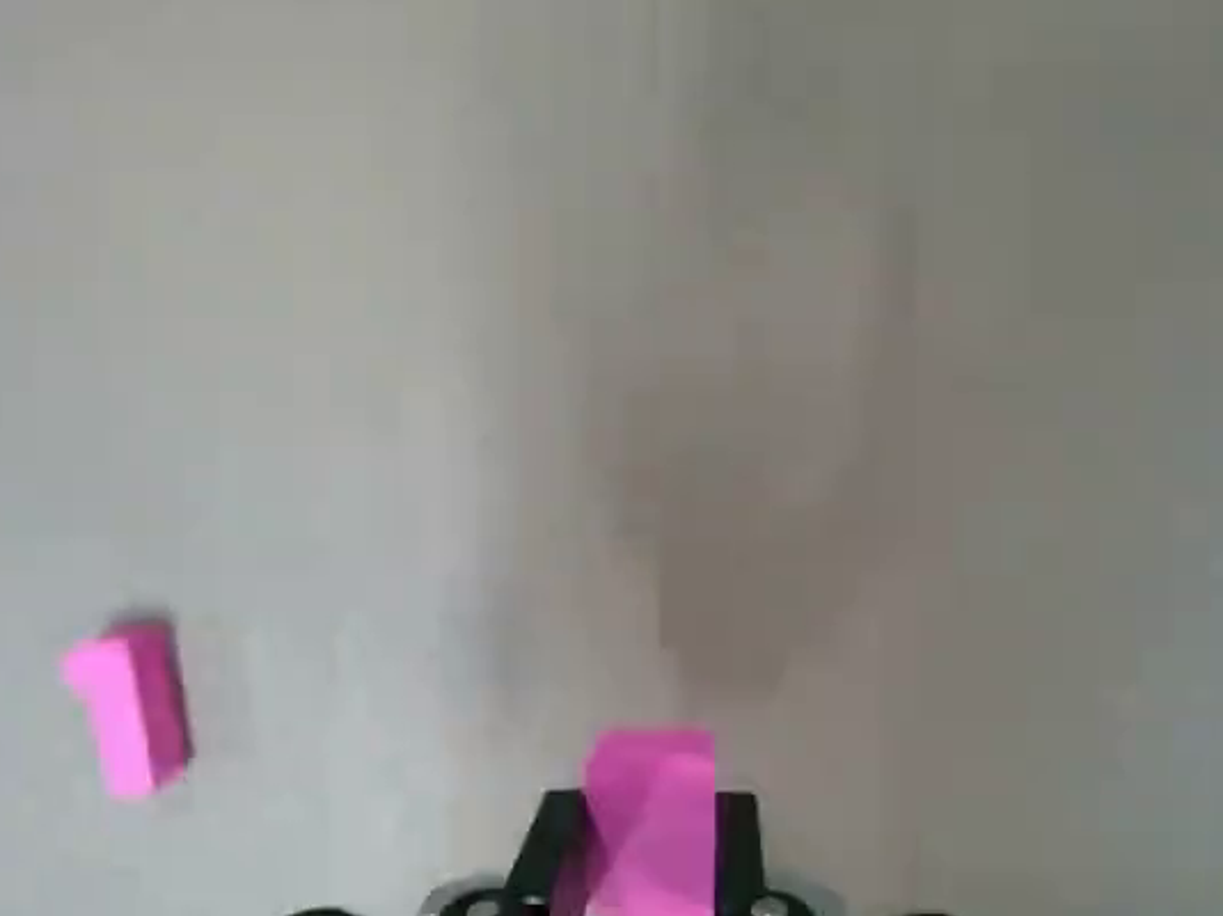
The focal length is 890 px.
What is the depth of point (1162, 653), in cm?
19.9
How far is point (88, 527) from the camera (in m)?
0.20
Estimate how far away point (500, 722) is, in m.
0.21
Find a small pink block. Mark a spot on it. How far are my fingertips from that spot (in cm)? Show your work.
Where the fingertips would meet: at (653, 839), depth: about 15.6 cm
Small pink block: at (117, 674), depth: about 19.9 cm
Ahead = object depth - fingertip depth = 19.9 - 15.6 = 4.3 cm
Right of the fingertips: about -12.3 cm
Down from the fingertips: about -2.3 cm
Total distance = sqrt(ahead^2 + right^2 + down^2) = sqrt(4.3^2 + (-12.3)^2 + (-2.3)^2) = 13.2 cm
